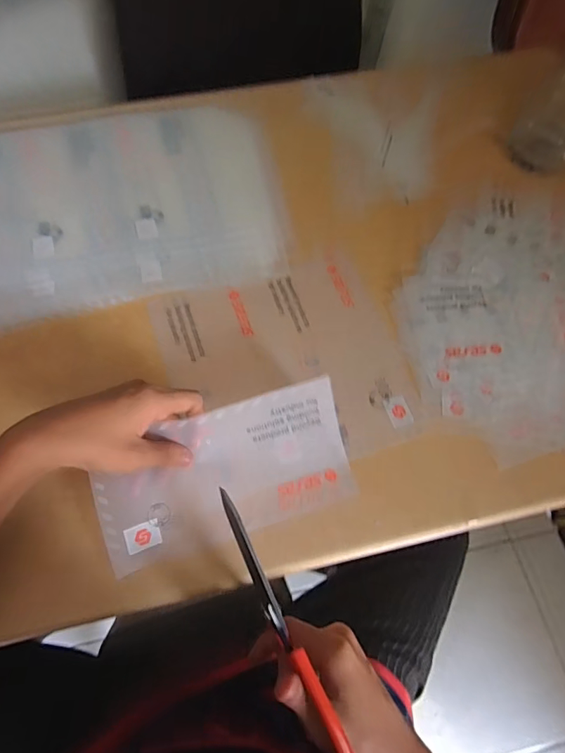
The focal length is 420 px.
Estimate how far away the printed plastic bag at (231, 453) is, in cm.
35.2
